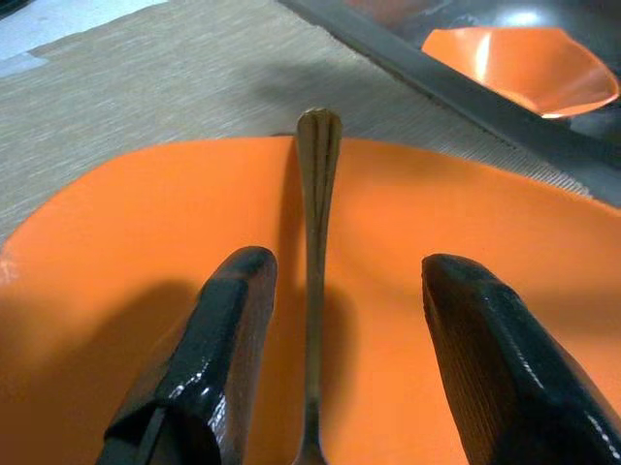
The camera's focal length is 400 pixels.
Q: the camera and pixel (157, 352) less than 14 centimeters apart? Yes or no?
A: yes
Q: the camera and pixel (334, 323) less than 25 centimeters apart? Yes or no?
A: yes
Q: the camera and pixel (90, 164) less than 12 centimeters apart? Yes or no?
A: no
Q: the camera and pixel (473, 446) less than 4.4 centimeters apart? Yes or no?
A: no
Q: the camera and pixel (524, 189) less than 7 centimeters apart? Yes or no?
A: no
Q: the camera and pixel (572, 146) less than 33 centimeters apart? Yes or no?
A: yes
